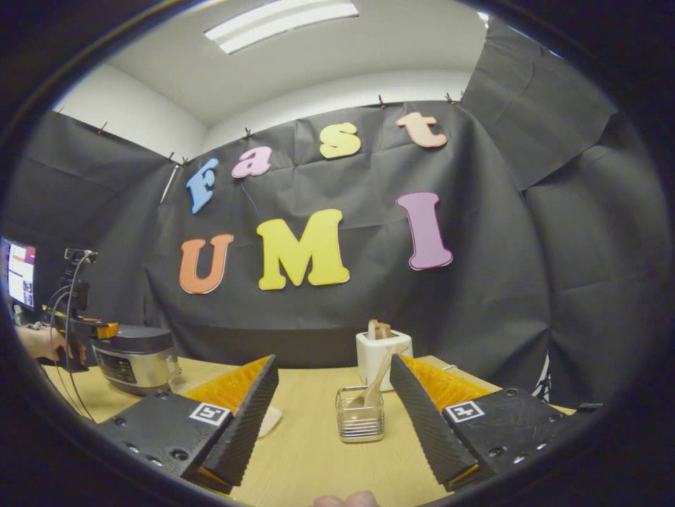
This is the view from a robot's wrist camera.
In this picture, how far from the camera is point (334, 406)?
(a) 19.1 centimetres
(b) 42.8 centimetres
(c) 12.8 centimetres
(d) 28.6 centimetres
(b) 42.8 centimetres
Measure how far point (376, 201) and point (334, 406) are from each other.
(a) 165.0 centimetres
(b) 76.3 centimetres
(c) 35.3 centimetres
(b) 76.3 centimetres
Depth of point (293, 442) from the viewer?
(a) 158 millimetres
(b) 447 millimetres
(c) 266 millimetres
(c) 266 millimetres
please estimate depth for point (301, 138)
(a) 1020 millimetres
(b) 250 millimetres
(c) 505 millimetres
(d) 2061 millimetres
(a) 1020 millimetres
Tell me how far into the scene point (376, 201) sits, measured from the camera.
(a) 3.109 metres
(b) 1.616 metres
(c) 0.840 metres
(c) 0.840 metres
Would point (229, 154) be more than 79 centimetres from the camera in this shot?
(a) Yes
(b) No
(a) Yes
